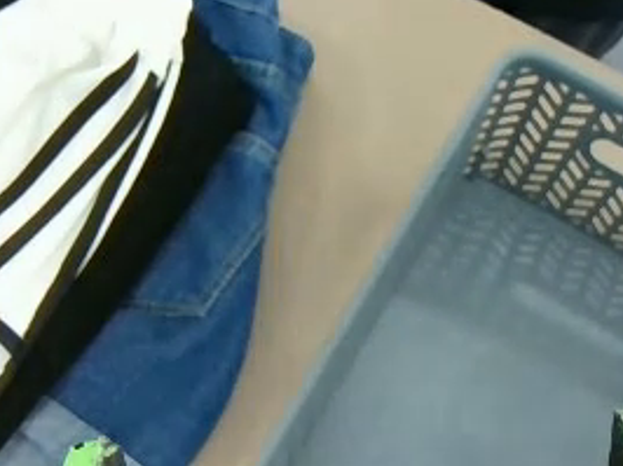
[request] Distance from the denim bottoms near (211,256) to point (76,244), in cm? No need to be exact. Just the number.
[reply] 8
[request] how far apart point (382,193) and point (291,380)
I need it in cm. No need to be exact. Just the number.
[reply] 13
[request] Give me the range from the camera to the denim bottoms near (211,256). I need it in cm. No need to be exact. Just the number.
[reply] 47
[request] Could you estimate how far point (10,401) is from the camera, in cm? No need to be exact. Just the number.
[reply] 40
